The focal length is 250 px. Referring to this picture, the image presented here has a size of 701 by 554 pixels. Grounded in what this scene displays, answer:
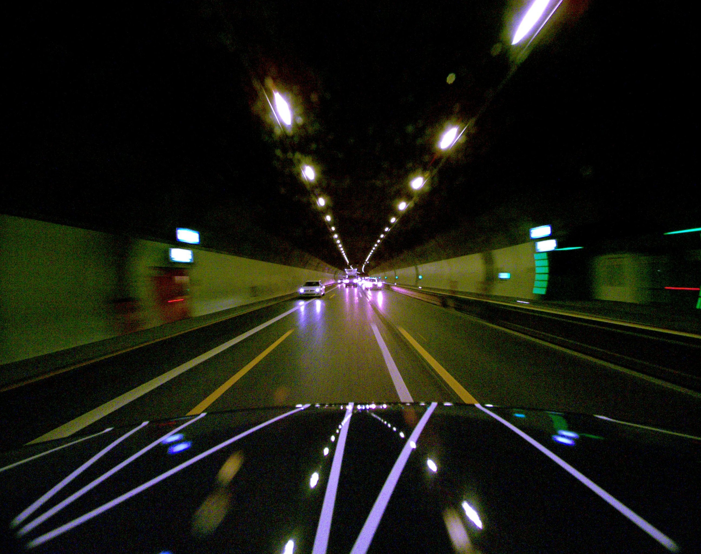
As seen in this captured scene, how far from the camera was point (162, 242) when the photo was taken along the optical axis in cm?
884

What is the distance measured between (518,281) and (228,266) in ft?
55.0

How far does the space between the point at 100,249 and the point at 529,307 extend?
1610 centimetres

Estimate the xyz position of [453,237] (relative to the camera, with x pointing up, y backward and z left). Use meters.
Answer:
(3.53, -20.57, -8.49)

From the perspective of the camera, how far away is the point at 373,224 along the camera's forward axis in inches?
1185

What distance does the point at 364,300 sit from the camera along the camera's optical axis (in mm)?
18011

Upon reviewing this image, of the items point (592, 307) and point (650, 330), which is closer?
point (650, 330)

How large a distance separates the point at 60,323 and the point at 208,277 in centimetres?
628

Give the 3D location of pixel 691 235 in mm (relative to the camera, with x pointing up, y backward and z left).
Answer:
(1244, -6923, -9565)

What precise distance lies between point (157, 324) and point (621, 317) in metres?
16.0

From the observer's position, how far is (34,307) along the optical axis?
5533mm

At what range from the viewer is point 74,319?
625 cm

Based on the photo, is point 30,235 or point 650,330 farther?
point 650,330

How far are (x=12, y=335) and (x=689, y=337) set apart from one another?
1512 centimetres

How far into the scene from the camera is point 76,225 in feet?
20.0

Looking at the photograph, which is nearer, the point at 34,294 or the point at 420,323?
the point at 34,294

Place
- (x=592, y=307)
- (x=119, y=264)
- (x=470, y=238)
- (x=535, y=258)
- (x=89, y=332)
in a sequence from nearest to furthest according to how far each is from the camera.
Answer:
(x=89, y=332) → (x=119, y=264) → (x=592, y=307) → (x=535, y=258) → (x=470, y=238)

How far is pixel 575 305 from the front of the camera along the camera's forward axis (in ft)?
35.5

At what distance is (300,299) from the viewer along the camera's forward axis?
1993 cm

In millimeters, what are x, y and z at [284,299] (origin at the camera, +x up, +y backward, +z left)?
(-1591, -20035, 5491)

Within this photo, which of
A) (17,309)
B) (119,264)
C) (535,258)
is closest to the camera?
(17,309)

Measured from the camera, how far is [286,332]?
7855mm

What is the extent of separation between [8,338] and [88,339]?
147cm
